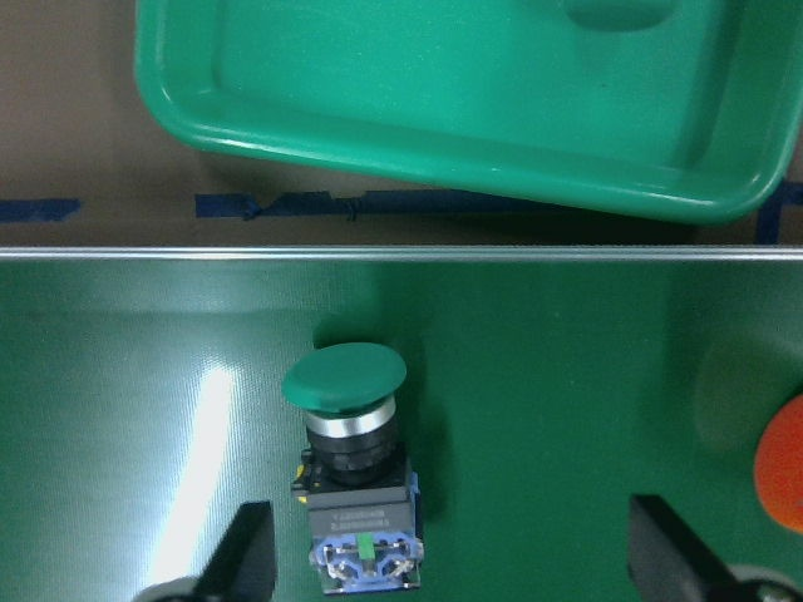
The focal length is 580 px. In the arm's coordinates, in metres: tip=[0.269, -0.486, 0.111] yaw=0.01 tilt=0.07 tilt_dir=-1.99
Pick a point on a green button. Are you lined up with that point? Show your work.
Green button: at (339, 379)
Spot straight below the gripper: (441, 443)
Offset right in the image ≈ -0.031 m
Offset up in the image ≈ 0.030 m
Image right, in the arm's axes = (cos(yaw), sin(yaw)) = (cos(0.01), sin(0.01)) = (1.000, 0.010)
Image up, in the arm's axes = (-sin(yaw), cos(yaw)) = (-0.010, 1.000)
Move = offset right · image right + offset up · image up = -0.031 · (1.000, 0.010) + 0.030 · (-0.010, 1.000) = (-0.031, 0.030) m
New position = tip + move = (0.269, -0.486) + (-0.031, 0.030) = (0.238, -0.456) m
Length of the move = √((-0.031)² + 0.030²) = 0.043 m
Lined up (within 0.02 m)? 0.043 ≥ 0.02, so no
